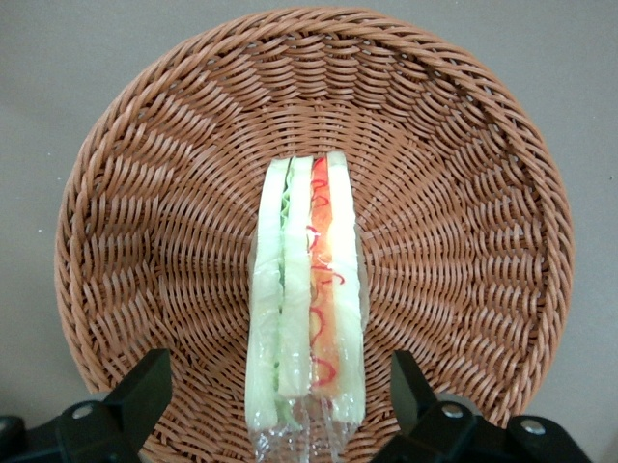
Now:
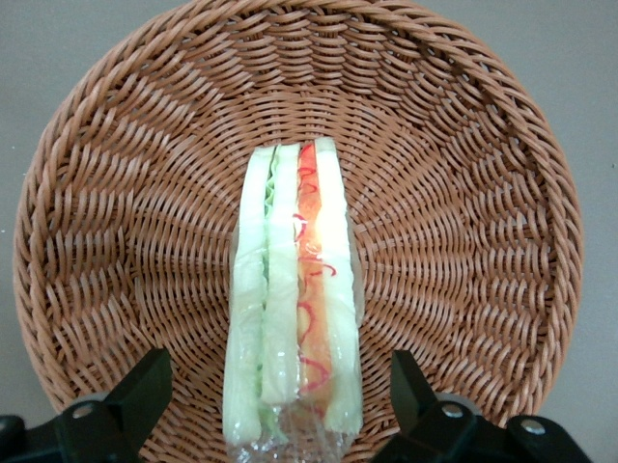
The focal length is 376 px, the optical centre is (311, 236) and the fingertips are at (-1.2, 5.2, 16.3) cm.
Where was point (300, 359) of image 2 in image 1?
[312, 359]
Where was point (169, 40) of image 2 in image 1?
[195, 63]
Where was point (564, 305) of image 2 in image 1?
[554, 311]
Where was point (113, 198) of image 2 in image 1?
[141, 203]
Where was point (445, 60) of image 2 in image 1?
[450, 82]
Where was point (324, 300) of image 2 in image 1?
[334, 306]
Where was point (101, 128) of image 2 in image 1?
[133, 142]
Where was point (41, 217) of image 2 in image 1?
[79, 223]
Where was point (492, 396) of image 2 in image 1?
[485, 393]
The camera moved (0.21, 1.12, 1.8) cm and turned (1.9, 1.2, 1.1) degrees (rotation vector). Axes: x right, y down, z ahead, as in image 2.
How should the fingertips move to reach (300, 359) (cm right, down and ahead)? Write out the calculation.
In image 1: (312, 359)
Lens distortion: small
Without the rotation = (312, 359) rotated by (-1.9, -1.2, -1.1) degrees = (307, 373)
Shift in y = 373 − 359 = 14 px
Pixels from centre = 373 − 236 = 137 px
Depth = (focal length × move down − pixels from centre × move ahead) ÷ shift = (376 × 1.12 − 137 × 1.8) ÷ 14 = (421.12 − 246.6) ÷ 14 = 174.52 ÷ 14 = 12.5 cm
Right of the camera = (x − centre x) × depth ÷ focal length = (300 − 311) × 12.5 ÷ 376 = -0.4 cm
Down from the camera = (y − centre y) × depth ÷ focal length = (359 − 236) × 12.5 ÷ 376 = 4.1 cm
Offset = (right, down, depth) − fingertips = (-0.4, 4.1, 12.5) − (-1.2, 5.2, 16.3) = (0.8, -1.1, -3.8) cm
Would closing now pinch that exact spot? maybe
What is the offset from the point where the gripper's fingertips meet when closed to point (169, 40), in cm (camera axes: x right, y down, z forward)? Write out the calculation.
In image 1: (195, 63)
Lens distortion: small
Without the rotation = (195, 63) rotated by (-1.9, -1.2, -1.1) degrees = (185, 79)
Shift in y = 79 − 40 = 39 px
Pixels from centre = 79 − 236 = -157 px
Depth = (focal length × move down − pixels from centre × move ahead) ÷ shift = (376 × 1.12 − (-157) × 1.8) ÷ 39 = (421.12 − (-282.6)) ÷ 39 = 703.72 ÷ 39 = 18.0 cm
Right of the camera = (x − centre x) × depth ÷ focal length = (169 − 311) × 18.0 ÷ 376 = -6.8 cm
Down from the camera = (y − centre y) × depth ÷ focal length = (40 − 236) × 18.0 ÷ 376 = -9.4 cm
Offset = (right, down, depth) − fingertips = (-6.8, -9.4, 18.0) − (-1.2, 5.2, 16.3) = (-5.6, -14.6, 1.7) cm
Would closing now pinch that exact spot? no
